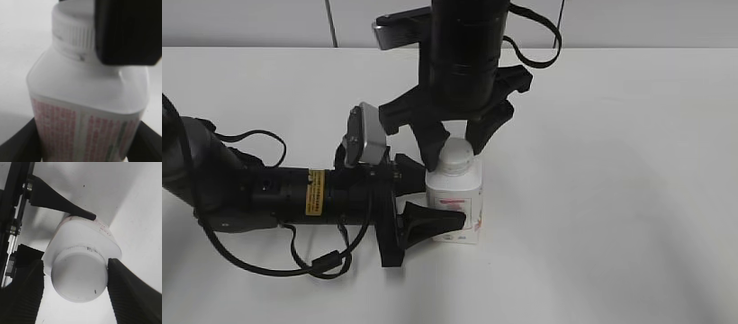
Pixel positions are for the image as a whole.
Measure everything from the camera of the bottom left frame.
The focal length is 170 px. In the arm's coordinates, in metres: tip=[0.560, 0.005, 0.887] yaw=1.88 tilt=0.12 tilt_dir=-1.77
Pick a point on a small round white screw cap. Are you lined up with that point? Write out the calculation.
Small round white screw cap: at (79, 278)
Spot straight below the gripper: (75, 271)
Error right in the picture ~ 0.003 m
Error up in the picture ~ 0.001 m
Picture right, in the arm's axes = (cos(yaw), sin(yaw)) = (cos(1.88), sin(1.88)) = (-0.304, 0.953)
Picture up, in the arm's axes = (-sin(yaw), cos(yaw)) = (-0.953, -0.304)
Move = error right * picture right + error up * picture up = 0.003 * (-0.304, 0.953) + 0.001 * (-0.953, -0.304) = (-0.002, 0.003) m
Goal = tip + move = (0.560, 0.005) + (-0.002, 0.003) = (0.558, 0.008) m
Length of the move = sqrt((-0.002)**2 + 0.003**2) = 0.004 m
Lined up (within 0.02 m)? 0.004 < 0.02, so yes
